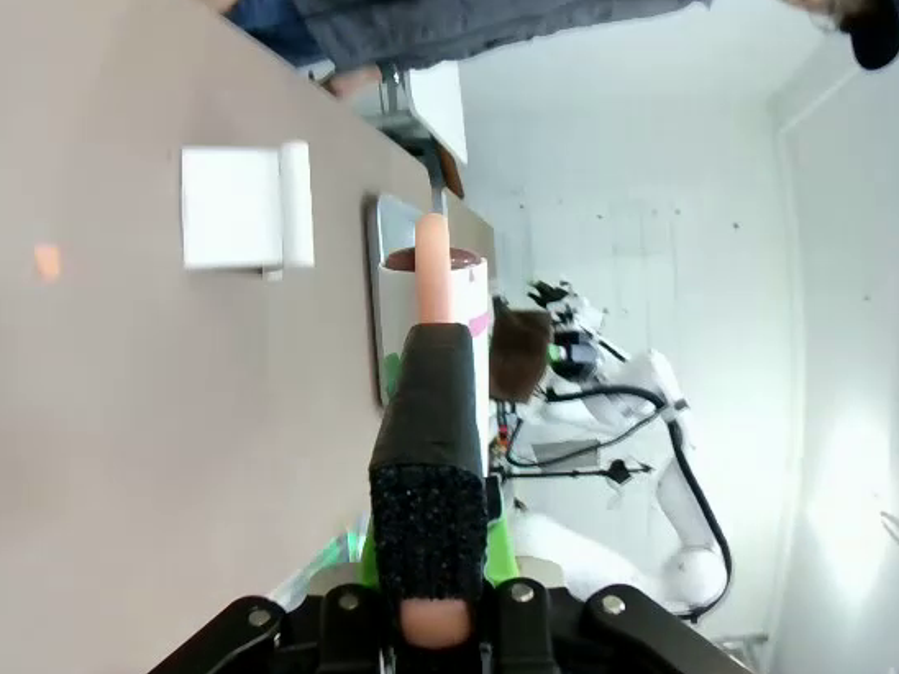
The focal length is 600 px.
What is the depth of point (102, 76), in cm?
38.1
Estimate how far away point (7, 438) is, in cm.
30.0
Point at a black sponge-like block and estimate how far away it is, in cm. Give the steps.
Location: (427, 507)
Edge pixels: (372, 534), (485, 531)
Span in the image = sqrt((485 - 372)^2 + (534 - 531)^2) = 113 px
True span: about 2.1 cm
Depth = focal length * true span / span in the image = 600 * 2.1 / 113 = 11.2 cm
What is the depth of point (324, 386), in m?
0.73
